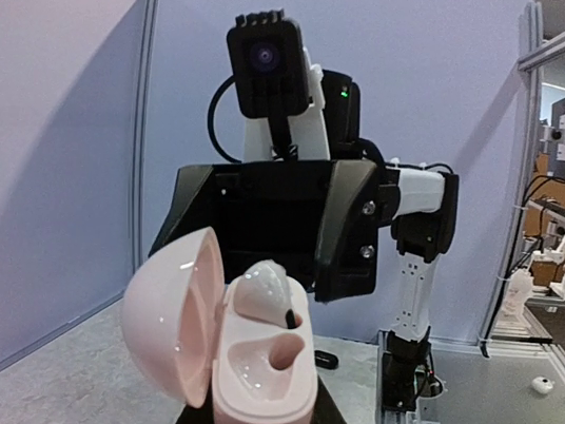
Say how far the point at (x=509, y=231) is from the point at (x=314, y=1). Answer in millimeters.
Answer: Approximately 745 mm.
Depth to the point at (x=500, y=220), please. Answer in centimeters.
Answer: Approximately 78.2 cm.
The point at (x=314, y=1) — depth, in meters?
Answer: Approximately 0.789 m.
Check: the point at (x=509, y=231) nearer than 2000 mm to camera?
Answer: Yes.
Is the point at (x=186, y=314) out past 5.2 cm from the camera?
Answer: Yes.
